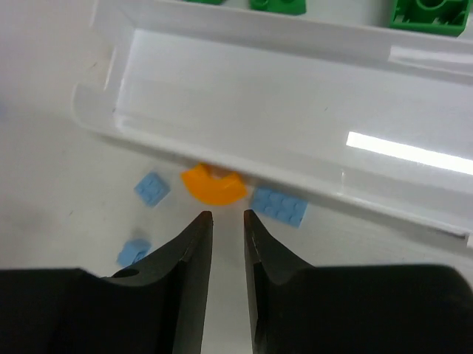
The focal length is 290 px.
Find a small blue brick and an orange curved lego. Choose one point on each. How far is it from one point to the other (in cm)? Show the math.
Small blue brick: pixel (284, 208), depth ≈ 17.1 cm
Orange curved lego: pixel (212, 191), depth ≈ 17.9 cm
Gap in the image plane ≈ 4.4 cm
Depth gap = 17.9 - 17.1 = 0.8 cm
Straight-line distance = sqrt(gap in the image plane^2 + depth gap^2) = sqrt(4.4^2 + 0.8^2) = 4.5 cm
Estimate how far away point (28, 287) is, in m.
0.032
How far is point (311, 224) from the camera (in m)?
0.169
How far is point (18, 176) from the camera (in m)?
0.225
